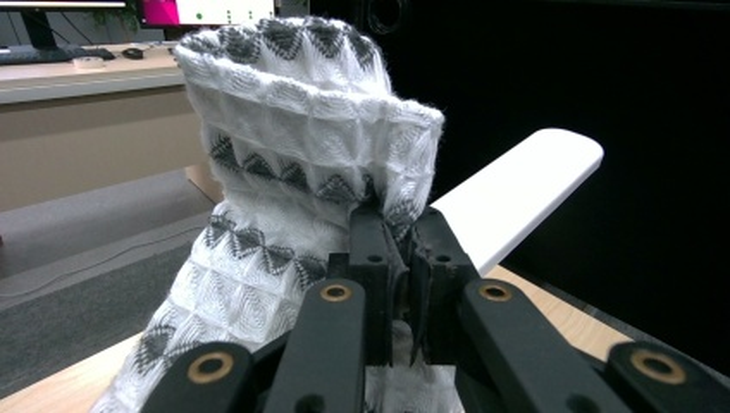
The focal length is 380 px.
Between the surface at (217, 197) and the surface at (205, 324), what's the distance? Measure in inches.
Estimated: 76.0in.
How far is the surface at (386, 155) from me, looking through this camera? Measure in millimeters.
Close to 98mm.
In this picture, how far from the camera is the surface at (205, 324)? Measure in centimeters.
12.2cm.
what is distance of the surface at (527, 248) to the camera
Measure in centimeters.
Looks like 124.5cm.
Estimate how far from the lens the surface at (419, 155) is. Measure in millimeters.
It's 97mm away.
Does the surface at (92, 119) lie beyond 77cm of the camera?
Yep.
